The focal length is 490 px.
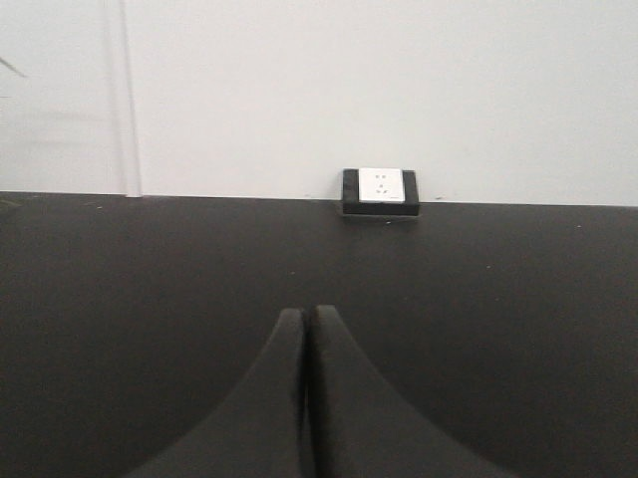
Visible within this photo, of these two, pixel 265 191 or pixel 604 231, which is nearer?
pixel 604 231

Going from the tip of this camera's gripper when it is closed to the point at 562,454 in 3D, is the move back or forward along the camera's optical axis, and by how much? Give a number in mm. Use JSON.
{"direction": "forward", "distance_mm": 283}

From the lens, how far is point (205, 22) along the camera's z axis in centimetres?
89.8

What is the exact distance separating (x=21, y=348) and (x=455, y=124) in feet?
2.598

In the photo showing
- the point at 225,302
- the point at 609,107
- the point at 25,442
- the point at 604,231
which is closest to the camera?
the point at 25,442

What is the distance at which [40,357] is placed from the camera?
0.515 metres

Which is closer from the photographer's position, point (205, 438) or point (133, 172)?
point (205, 438)

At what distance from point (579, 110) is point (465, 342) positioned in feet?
2.018

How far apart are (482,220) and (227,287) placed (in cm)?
50.5

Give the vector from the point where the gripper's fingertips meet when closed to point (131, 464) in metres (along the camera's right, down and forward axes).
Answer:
(-0.141, 0.166, 0.271)

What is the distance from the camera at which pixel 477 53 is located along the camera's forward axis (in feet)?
2.959

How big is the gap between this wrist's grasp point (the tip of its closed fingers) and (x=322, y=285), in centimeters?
55.0

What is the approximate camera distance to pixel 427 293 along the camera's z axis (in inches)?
25.54

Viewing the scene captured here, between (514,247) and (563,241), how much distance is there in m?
0.095

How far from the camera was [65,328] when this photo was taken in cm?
56.6

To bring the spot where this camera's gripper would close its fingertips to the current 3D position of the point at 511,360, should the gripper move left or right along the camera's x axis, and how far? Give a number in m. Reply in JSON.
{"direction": "right", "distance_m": 0.211}

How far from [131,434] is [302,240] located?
43.9 cm

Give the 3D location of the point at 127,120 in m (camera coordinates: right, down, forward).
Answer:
(-0.356, -0.188, 0.967)

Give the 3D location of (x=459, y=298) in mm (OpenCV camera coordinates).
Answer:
(194, 106, 639)

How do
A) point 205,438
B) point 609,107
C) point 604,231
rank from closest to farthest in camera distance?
point 205,438, point 604,231, point 609,107

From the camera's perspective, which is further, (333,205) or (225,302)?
(333,205)

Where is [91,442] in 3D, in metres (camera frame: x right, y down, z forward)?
(-0.180, 0.187, 0.410)

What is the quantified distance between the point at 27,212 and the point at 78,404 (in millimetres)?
592

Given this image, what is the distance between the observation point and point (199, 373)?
49.2 centimetres

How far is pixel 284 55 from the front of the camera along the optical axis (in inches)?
36.02

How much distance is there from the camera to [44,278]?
67.8 centimetres

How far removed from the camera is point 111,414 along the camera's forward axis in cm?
44.0
